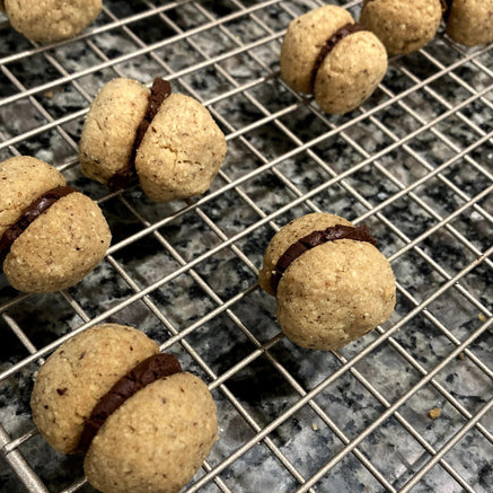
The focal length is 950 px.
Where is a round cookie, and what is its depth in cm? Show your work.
Pixel: (125, 412)
Endpoints: (51, 355), (197, 466)
Size in pixels = sqrt((197 - 51)^2 + (466 - 355)^2) = 183 px
Actual size ≈ 3.3 cm
Depth = focal length * actual size / size in pixels = 950 * 3.3 / 183 = 17.1 cm
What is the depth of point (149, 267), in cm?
21.5
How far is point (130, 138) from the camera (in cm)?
20.4
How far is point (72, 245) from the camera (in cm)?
18.9
